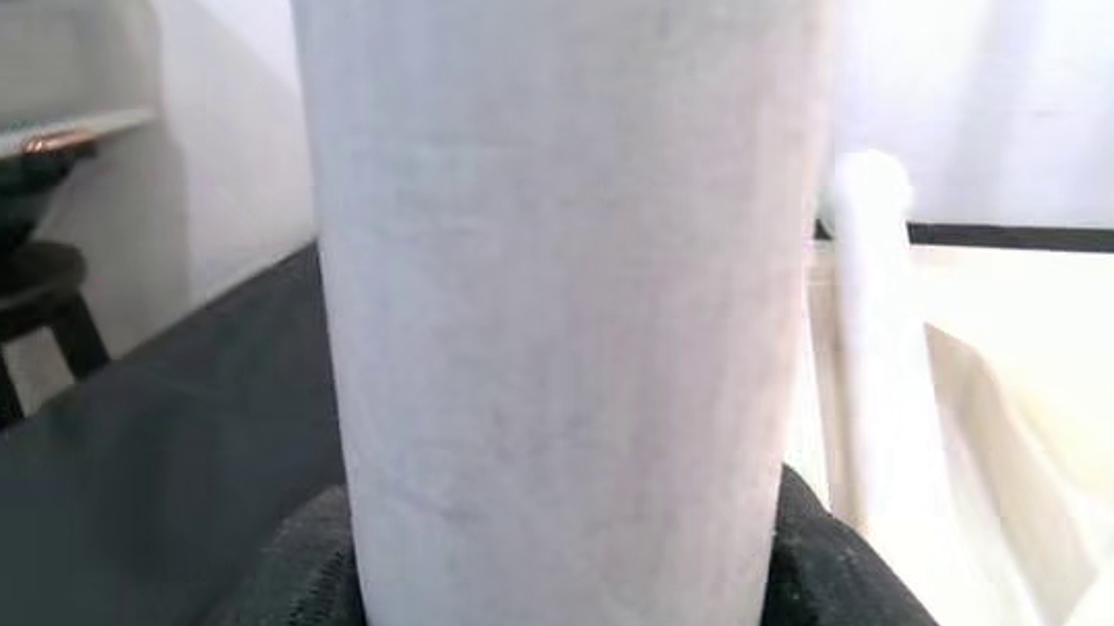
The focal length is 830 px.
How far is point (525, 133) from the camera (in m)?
0.052
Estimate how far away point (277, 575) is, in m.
0.071
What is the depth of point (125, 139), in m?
0.887
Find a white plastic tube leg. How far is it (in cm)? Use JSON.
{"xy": [565, 112], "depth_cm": 5.1}
